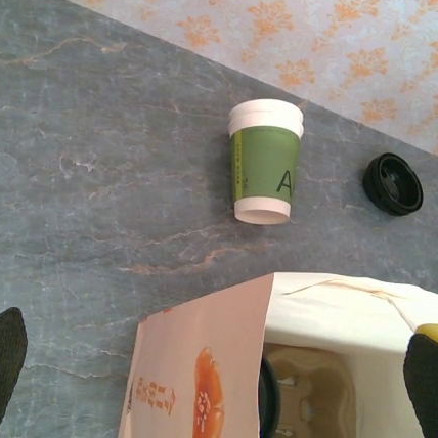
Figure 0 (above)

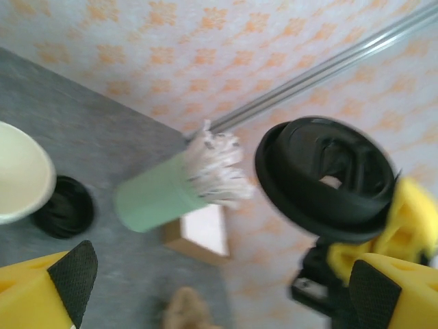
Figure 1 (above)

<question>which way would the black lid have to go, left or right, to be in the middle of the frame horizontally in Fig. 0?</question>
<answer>left</answer>
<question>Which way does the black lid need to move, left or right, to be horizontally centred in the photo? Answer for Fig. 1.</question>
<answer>right</answer>
